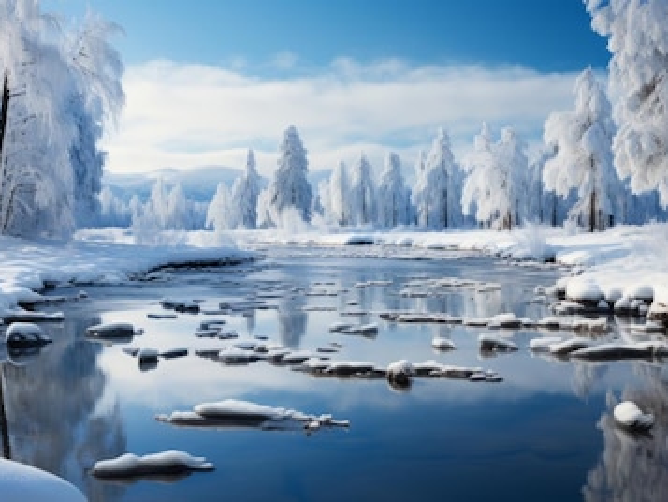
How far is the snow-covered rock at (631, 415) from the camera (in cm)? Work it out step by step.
Edge pixels: (615, 405), (650, 429)
Real span ~ 39.8 cm
Apparent span = sqrt((650 - 615)**2 + (429 - 405)**2) = 42 px
Focal length ~ 780 px
Depth = focal length * real span / apparent span = 780 * 39.8 / 42 = 739.1 cm
